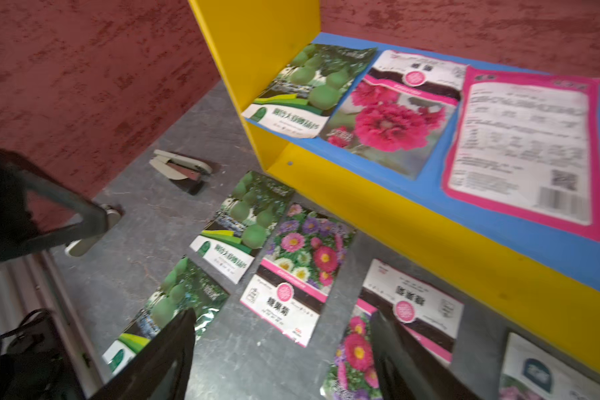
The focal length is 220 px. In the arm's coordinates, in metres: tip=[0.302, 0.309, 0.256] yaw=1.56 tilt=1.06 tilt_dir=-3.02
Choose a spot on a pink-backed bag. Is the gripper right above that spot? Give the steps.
Pink-backed bag: at (524, 160)
Going straight down, the gripper lands at: (321, 344)
Gap right in the picture: about 0.202 m
Gap up in the picture: about 0.127 m
Picture right, in the arm's axes = (cos(yaw), sin(yaw)) = (cos(1.56), sin(1.56)) = (0.011, 1.000)
Picture up, in the arm's axes = (-sin(yaw), cos(yaw)) = (-1.000, 0.011)
Move = gap right * picture right + gap up * picture up = 0.202 * (0.011, 1.000) + 0.127 * (-1.000, 0.011) = (-0.125, 0.203) m
Goal = tip + move = (0.302, 0.309) + (-0.125, 0.203) = (0.177, 0.512) m
Distance to move = sqrt((-0.125)^2 + 0.203^2) = 0.238 m
Lined up (within 0.02 m)? 0.238 >= 0.02, so no
